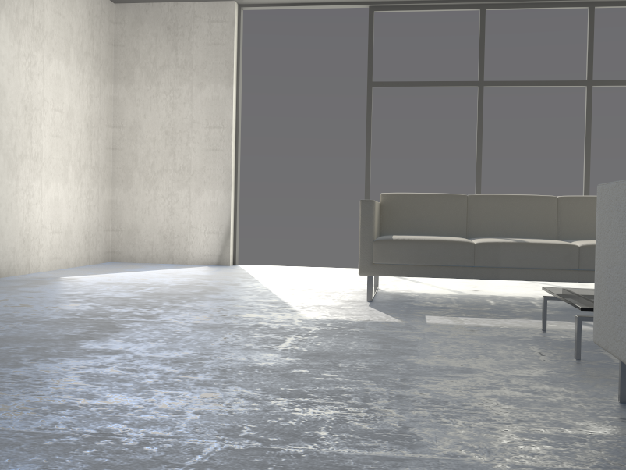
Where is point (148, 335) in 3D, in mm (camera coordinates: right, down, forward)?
(-656, 400, 2766)

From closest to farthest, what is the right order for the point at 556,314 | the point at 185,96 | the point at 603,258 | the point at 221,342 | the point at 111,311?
the point at 603,258, the point at 221,342, the point at 111,311, the point at 556,314, the point at 185,96

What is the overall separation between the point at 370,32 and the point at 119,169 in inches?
108

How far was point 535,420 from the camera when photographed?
1.70 m

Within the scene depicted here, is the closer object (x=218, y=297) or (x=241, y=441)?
(x=241, y=441)

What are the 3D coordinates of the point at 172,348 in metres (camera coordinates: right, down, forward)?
(-0.51, 0.41, 2.51)

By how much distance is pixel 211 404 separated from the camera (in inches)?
70.3

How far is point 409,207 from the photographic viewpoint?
14.9ft

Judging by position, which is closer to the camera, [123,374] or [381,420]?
[381,420]

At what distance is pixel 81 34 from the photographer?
6028 mm

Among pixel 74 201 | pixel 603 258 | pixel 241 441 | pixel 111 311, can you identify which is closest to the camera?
pixel 241 441

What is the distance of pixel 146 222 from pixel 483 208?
3492mm

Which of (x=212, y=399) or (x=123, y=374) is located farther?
(x=123, y=374)

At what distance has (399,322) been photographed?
10.6 feet

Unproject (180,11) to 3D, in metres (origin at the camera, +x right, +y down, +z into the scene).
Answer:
(-1.26, -2.13, 6.57)

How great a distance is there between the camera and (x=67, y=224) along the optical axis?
5882mm

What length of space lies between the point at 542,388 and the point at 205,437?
3.40ft

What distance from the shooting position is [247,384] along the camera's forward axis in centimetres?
200

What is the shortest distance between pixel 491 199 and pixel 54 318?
2.75m

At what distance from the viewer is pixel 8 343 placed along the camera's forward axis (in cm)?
253

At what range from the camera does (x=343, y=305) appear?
3.82 m

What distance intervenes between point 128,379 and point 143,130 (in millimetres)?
4966

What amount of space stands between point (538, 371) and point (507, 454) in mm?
873
